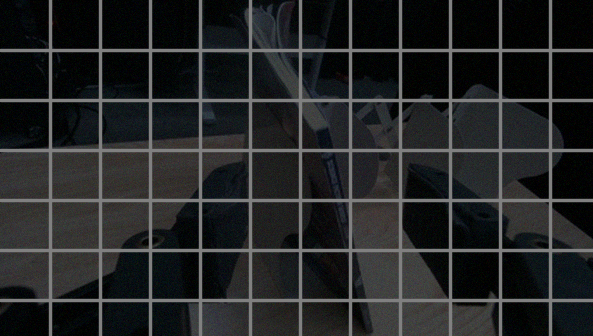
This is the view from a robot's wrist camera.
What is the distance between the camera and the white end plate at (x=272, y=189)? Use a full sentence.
In this image, the depth of the white end plate at (x=272, y=189) is roughly 27.4 centimetres.
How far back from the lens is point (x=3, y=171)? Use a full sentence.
The camera is separated from point (x=3, y=171) by 35.7 centimetres.
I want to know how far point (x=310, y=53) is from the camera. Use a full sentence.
The distance between the lens and point (x=310, y=53) is 194.5 centimetres.
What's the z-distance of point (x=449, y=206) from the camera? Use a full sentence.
The depth of point (x=449, y=206) is 7.8 centimetres.
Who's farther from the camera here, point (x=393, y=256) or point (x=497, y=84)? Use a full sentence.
Of point (x=393, y=256) and point (x=497, y=84), the more remote from the camera is point (x=497, y=84).
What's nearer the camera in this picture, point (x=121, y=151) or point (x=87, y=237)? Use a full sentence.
Comparing how far point (x=121, y=151) and point (x=87, y=237) are from the camera, the nearer is point (x=87, y=237).
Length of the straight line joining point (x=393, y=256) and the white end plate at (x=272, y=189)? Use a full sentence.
As the crow flies, point (x=393, y=256) to the white end plate at (x=272, y=189) is 19.9 centimetres.
